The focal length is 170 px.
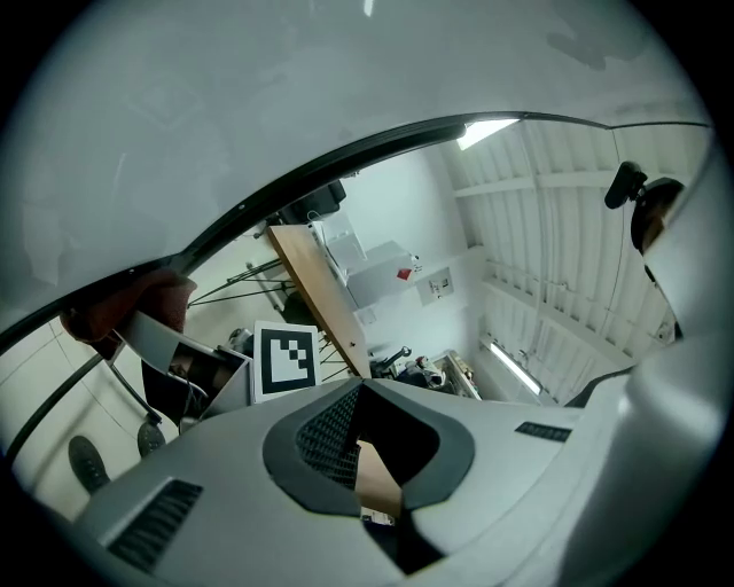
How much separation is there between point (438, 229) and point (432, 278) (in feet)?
2.40

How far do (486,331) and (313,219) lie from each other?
3.99 m

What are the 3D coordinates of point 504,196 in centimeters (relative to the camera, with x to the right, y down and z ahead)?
(168.6, -109.4, 159.5)

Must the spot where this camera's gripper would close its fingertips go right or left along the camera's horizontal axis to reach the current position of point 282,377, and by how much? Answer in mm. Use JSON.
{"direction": "left", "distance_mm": 80}

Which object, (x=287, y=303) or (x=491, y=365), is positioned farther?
(x=491, y=365)

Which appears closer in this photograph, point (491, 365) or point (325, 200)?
point (325, 200)

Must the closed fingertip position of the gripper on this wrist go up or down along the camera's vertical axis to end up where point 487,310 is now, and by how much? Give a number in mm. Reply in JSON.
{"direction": "down", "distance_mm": 389}

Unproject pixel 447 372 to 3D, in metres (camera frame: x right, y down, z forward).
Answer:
(1.807, 1.809, 3.279)

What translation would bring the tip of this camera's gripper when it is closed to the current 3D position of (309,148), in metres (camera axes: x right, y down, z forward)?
(-0.050, -0.163, 0.001)

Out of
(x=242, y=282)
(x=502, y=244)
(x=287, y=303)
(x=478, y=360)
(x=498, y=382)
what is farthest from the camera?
(x=478, y=360)

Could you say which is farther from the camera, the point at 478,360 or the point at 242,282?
the point at 478,360

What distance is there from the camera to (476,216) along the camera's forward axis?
89.67 inches

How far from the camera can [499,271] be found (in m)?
2.29

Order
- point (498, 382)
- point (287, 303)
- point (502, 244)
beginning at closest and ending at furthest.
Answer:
1. point (287, 303)
2. point (502, 244)
3. point (498, 382)

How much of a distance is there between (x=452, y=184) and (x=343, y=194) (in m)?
1.60

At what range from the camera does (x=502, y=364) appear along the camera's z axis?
2.81 meters

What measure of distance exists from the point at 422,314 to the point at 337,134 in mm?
2912

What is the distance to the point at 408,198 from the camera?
2.20 m

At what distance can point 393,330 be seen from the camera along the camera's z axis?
284.3 cm

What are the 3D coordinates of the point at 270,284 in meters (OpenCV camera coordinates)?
(-0.908, -0.027, 1.572)

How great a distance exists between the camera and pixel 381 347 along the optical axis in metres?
2.97

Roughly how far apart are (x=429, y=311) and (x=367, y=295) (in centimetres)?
128.3

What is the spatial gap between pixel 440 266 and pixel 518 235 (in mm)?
1146

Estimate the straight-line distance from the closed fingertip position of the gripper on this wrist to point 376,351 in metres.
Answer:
3.09

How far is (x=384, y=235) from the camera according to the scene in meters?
2.37

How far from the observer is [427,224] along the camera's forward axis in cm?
235.1

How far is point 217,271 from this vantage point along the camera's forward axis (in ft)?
3.26
